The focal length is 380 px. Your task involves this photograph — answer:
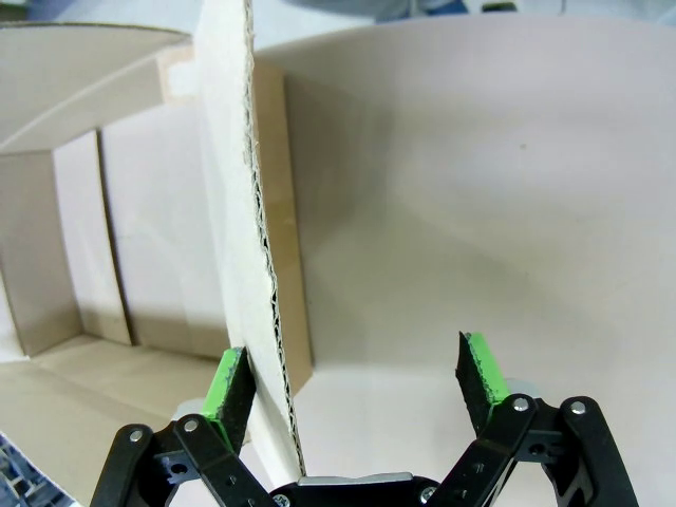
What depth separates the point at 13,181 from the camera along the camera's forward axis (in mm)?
329

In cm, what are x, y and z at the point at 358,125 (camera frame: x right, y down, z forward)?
(1.4, -9.7, 26.1)

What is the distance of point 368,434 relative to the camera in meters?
0.314

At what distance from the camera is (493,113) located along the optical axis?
22.7cm

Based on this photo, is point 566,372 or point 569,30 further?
point 566,372

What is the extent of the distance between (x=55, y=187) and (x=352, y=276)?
39.8cm

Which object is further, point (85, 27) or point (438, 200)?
point (438, 200)

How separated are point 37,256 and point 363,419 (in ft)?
1.383

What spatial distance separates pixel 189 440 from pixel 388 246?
0.208m

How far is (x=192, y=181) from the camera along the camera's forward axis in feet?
1.026

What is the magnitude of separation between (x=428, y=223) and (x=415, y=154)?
48 mm

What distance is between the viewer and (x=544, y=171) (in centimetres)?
22.3

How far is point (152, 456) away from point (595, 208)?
10.68 inches

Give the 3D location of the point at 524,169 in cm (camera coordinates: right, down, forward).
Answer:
(12.3, -6.1, 22.8)

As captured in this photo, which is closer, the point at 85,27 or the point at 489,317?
the point at 85,27

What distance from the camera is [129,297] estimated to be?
1.238ft

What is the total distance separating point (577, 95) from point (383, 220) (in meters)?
0.164

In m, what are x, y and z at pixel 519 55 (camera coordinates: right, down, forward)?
(0.121, -0.138, 0.211)

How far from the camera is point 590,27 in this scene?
186mm

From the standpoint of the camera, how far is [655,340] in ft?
0.691

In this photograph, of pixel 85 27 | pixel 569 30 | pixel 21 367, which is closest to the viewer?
pixel 85 27

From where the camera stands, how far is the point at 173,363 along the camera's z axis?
0.340 meters

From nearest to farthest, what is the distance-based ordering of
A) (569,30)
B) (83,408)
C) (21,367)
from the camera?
(569,30)
(83,408)
(21,367)
